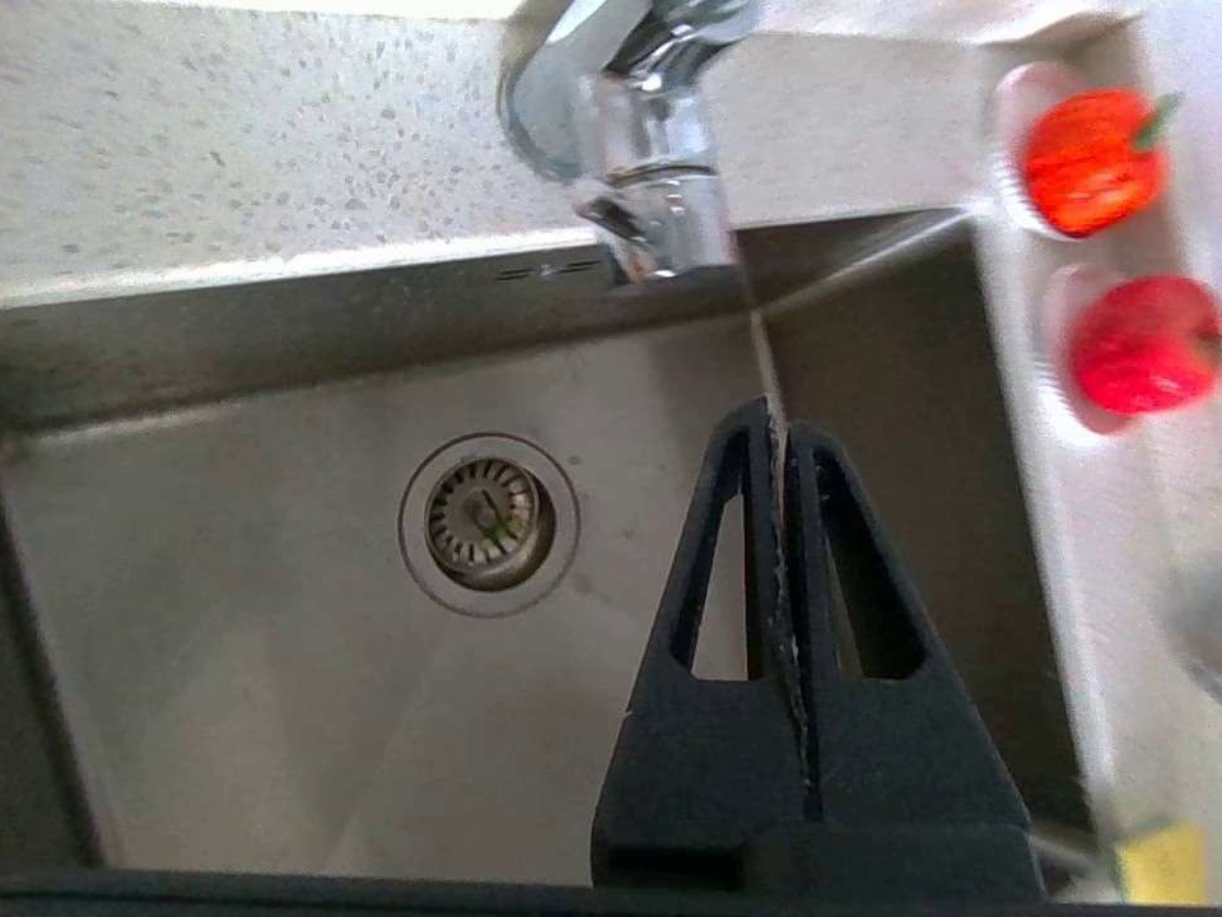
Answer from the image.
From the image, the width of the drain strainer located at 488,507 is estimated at 11.5 centimeters.
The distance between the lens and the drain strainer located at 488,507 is 53.6 centimeters.
